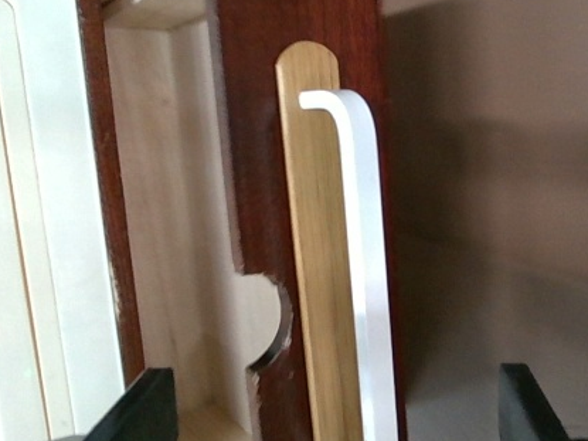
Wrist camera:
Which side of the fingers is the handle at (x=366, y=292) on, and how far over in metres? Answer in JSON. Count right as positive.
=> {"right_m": 0.009}
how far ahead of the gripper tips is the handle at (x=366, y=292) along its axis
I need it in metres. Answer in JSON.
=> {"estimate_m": 0.051}
